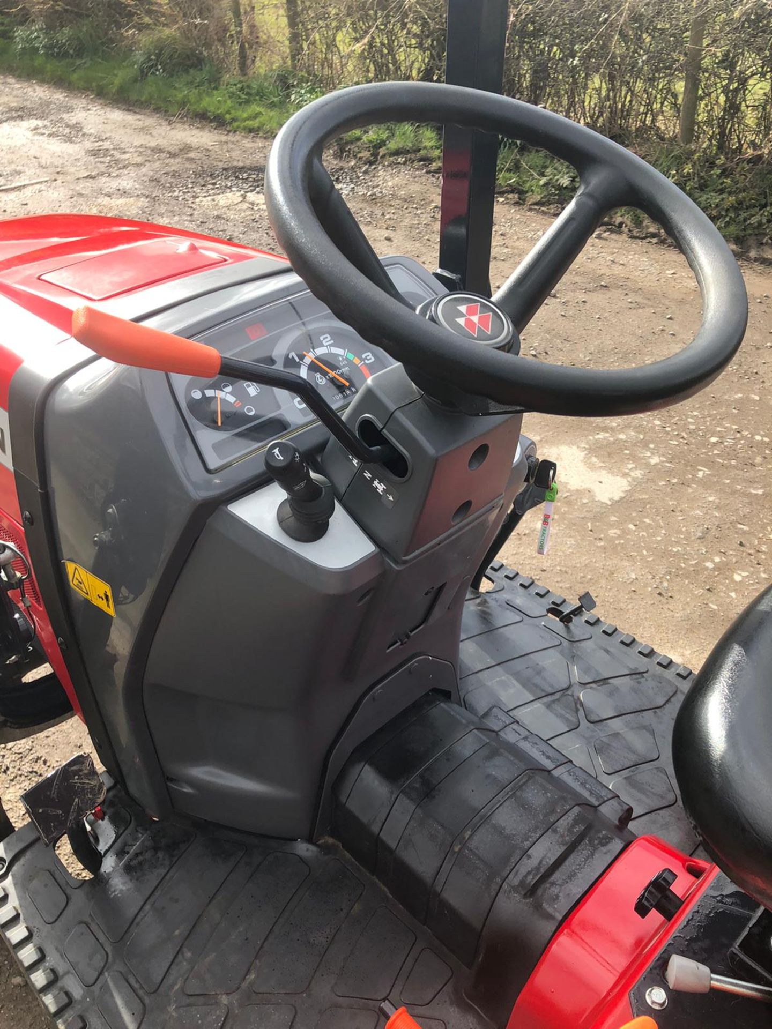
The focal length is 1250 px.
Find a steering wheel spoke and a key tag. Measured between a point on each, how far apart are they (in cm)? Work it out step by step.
Steering wheel spoke: pixel (559, 246), depth ≈ 100.2 cm
Key tag: pixel (547, 520), depth ≈ 141.2 cm
Gap across the image ≈ 22.5 cm
Depth gap = 141.2 − 100.2 = 41.0 cm
Total distance = √(gap across the image² + depth gap²) = √(22.5² + 41.0²) = 46.8 cm
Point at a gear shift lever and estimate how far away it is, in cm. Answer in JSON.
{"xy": [299, 494], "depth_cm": 93.7}
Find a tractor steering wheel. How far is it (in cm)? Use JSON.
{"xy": [529, 284], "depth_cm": 99.1}
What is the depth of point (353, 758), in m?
1.112
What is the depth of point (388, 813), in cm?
107.9
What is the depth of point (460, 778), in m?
1.083
